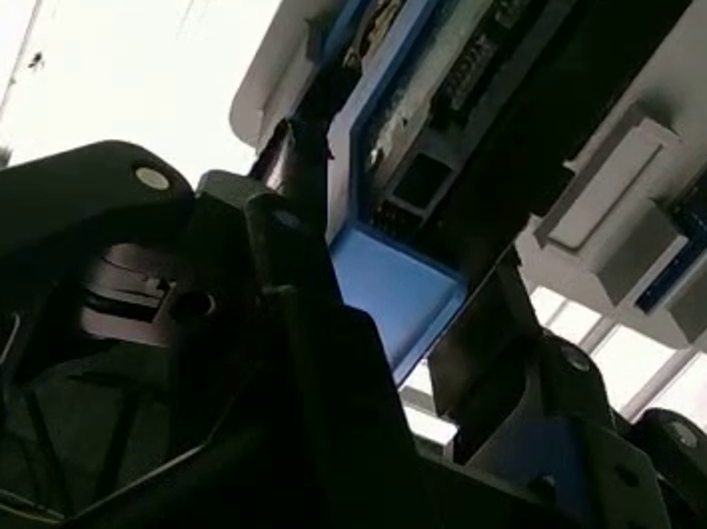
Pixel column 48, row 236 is 186 millimetres above the table.
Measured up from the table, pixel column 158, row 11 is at 0 millimetres.
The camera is 261 millimetres above the table.
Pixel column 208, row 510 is 211 millimetres above the table.
